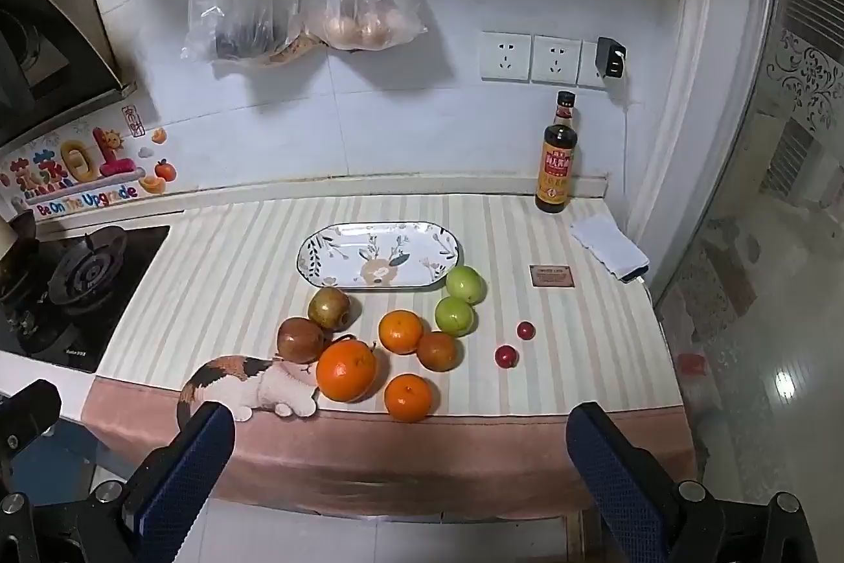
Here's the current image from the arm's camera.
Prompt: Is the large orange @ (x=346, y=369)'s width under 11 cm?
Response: yep

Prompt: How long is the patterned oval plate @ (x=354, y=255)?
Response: 28.1 cm

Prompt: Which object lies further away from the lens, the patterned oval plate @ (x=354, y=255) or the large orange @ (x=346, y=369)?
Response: the patterned oval plate

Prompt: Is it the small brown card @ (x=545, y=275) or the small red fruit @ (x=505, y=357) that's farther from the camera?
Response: the small brown card

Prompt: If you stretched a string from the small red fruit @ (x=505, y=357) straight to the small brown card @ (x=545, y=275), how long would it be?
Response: 19.2 cm

